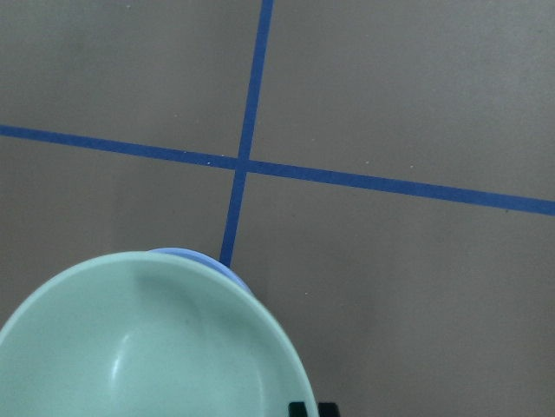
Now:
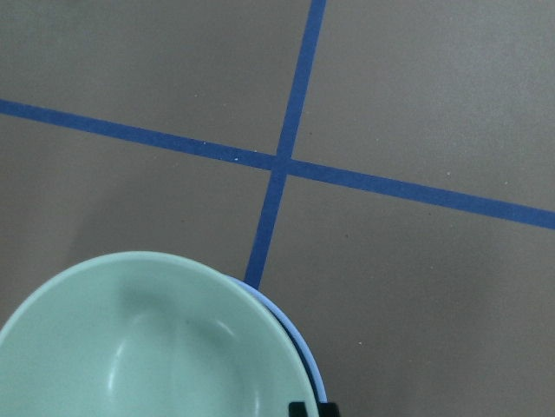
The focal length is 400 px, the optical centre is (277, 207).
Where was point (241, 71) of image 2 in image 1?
[208, 93]
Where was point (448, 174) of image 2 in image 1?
[367, 163]
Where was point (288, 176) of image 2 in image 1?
[248, 173]
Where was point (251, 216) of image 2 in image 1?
[222, 206]
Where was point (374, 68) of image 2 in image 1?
[308, 82]
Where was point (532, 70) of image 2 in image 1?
[433, 73]
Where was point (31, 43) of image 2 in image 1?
[51, 84]
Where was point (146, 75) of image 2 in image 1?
[137, 102]
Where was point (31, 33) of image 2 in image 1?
[50, 75]
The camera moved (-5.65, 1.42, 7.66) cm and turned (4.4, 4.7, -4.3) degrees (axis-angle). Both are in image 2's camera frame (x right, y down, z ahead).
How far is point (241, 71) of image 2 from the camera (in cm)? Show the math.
In image 1: (208, 93)
Lens distortion: small
Corrected for the turn = (208, 93) rotated by (-4.4, -4.7, 4.3) degrees = (183, 118)
Shift in x = 183 − 241 = -58 px
Pixels from centre = 183 − 277 = -94 px
Depth = (focal length × move right − pixels from centre × move ahead) ÷ shift = (400 × (-5.65) − (-94) × 7.66) ÷ (-58) = (-2260 − (-720.04)) ÷ (-58) = -1539.96 ÷ (-58) = 26.6 cm
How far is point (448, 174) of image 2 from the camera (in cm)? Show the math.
In image 1: (367, 163)
Lens distortion: small
Corrected for the turn = (367, 163) rotated by (-4.4, -4.7, 4.3) degrees = (335, 200)
Shift in x = 335 − 448 = -113 px
Pixels from centre = 335 − 277 = 58 px
Depth = (focal length × move right − pixels from centre × move ahead) ÷ shift = (400 × (-5.65) − 58 × 7.66) ÷ (-113) = (-2260 − 444.28) ÷ (-113) = -2704.28 ÷ (-113) = 23.9 cm
